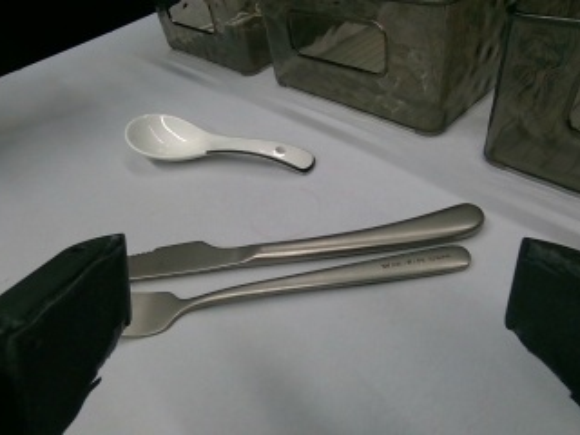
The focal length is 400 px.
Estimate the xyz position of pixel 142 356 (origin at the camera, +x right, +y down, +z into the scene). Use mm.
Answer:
(-64, 60, 168)

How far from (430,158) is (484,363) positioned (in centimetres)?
11.8

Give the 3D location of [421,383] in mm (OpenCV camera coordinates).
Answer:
(46, 59, 140)

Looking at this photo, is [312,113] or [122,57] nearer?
[312,113]

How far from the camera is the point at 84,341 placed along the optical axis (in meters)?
0.069

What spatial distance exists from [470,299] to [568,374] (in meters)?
0.086

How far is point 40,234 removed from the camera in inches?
9.46

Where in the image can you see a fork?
(301, 280)

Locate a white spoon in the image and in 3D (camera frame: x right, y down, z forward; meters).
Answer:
[193,140], at (-0.066, -0.052, 0.265)

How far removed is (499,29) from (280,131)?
5.60 inches

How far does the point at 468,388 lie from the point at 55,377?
0.128m

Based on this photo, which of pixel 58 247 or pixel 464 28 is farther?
pixel 58 247

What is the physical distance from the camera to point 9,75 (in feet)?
1.570

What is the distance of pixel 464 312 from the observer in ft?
0.511

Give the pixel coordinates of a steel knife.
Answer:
(328, 240)

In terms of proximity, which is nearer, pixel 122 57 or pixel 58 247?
pixel 58 247

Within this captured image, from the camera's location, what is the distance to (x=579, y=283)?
0.072 m

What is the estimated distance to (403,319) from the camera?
158mm

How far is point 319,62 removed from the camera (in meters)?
0.267

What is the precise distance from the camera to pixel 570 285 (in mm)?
74
